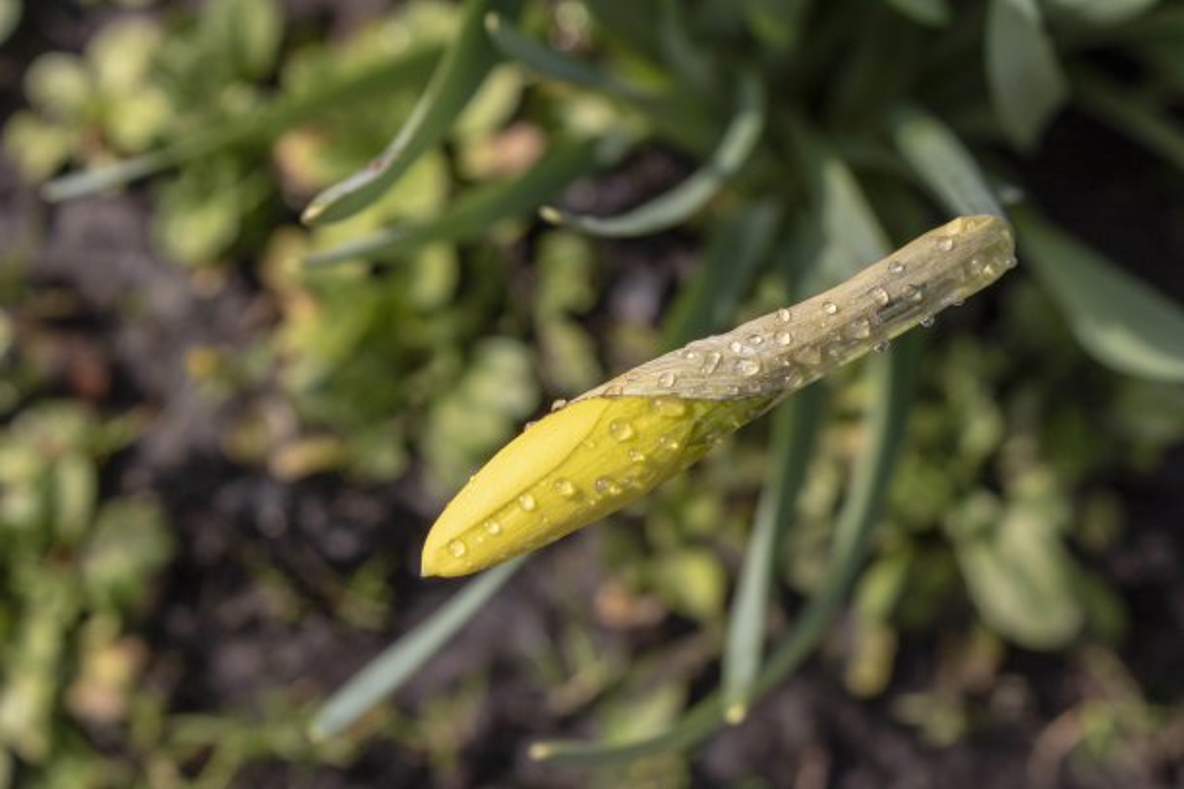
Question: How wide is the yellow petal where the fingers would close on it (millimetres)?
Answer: Roughly 12 mm.

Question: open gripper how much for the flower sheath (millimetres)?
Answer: Roughly 10 mm.

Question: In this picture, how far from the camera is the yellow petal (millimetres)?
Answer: Around 165 mm.

